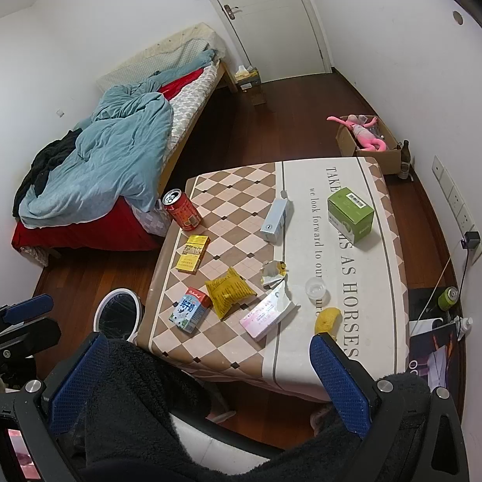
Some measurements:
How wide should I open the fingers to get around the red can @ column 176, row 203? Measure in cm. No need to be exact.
About 6 centimetres across.
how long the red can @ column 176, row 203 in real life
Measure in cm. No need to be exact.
Best guess, 12 centimetres.
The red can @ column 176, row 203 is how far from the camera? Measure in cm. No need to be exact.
That's 56 centimetres.
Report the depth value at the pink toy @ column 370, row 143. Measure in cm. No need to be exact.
Around 86 centimetres.
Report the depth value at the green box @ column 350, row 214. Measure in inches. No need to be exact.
I'd say 15 inches.
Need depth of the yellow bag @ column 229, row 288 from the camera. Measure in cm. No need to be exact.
Its depth is about 46 centimetres.
